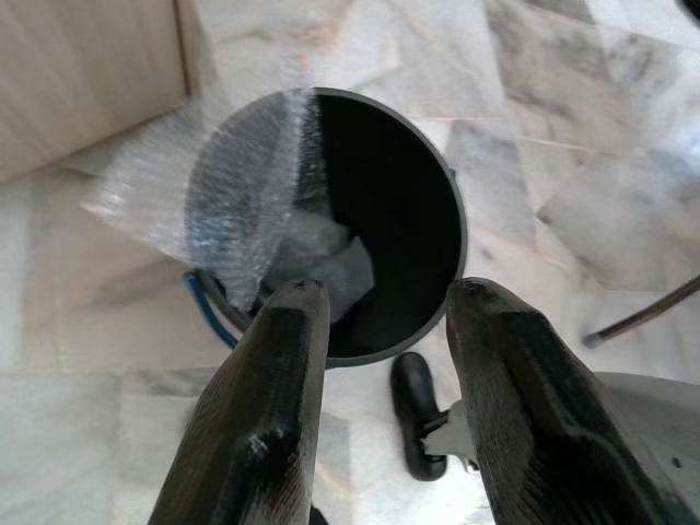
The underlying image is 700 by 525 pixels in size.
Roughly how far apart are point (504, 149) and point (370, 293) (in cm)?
43.0

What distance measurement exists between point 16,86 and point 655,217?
1.112 m

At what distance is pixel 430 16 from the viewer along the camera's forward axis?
890mm

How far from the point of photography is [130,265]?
0.646m

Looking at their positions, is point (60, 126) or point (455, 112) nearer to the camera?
point (60, 126)

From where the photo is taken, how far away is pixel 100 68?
468 millimetres

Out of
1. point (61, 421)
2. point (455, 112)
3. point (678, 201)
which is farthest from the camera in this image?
point (678, 201)

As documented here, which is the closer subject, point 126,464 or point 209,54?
point 126,464

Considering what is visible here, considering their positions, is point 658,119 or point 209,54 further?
point 658,119

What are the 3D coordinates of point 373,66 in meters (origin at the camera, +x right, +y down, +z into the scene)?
(0.033, -0.378, 0.828)

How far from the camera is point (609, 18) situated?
3.436ft

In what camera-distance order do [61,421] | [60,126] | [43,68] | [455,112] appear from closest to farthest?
[43,68]
[60,126]
[61,421]
[455,112]

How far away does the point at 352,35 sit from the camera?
832mm

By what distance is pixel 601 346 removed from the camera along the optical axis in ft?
2.767

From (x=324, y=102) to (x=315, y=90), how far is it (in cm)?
1.5

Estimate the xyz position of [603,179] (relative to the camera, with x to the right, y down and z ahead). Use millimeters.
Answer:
(520, -186, 933)

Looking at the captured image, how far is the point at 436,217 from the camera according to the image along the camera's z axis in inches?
20.13

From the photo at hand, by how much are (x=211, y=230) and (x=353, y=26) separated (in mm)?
605

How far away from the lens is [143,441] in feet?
1.984

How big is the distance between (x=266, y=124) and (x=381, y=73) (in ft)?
1.529

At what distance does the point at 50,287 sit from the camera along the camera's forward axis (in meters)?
0.613

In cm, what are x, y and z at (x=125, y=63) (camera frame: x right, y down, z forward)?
(-25.3, -22.5, 48.3)

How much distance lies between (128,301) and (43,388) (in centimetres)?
15.0
